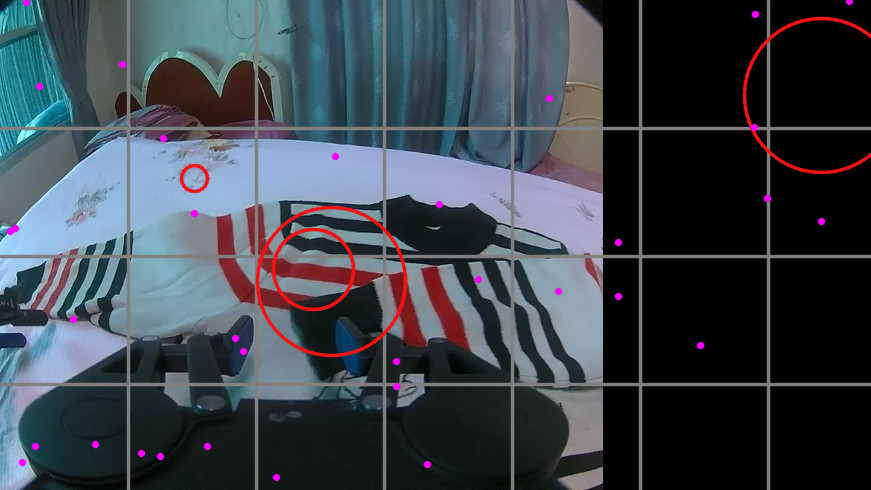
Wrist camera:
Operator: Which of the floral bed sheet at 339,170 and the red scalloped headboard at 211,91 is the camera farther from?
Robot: The red scalloped headboard.
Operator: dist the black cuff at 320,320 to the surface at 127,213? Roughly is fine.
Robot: Around 34 cm.
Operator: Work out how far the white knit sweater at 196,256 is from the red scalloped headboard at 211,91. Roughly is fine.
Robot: Around 159 cm.
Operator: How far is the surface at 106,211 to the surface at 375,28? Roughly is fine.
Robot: Around 135 cm.
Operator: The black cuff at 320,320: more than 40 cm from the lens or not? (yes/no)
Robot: No.
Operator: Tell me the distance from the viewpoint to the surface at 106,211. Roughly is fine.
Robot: Around 39 cm.
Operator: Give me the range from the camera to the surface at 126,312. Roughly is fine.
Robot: Around 23 cm.
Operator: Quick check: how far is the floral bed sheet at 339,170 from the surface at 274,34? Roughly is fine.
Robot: Around 130 cm.
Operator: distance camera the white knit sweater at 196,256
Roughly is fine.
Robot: Around 28 cm.
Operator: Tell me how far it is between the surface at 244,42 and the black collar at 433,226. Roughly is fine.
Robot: Around 156 cm.
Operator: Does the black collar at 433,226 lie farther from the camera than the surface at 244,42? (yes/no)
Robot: No.
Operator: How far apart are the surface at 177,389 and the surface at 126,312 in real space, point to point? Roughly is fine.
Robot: Around 11 cm.
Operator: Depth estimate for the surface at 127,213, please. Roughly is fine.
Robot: Around 37 cm.
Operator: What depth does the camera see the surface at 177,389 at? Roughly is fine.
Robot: Around 16 cm.
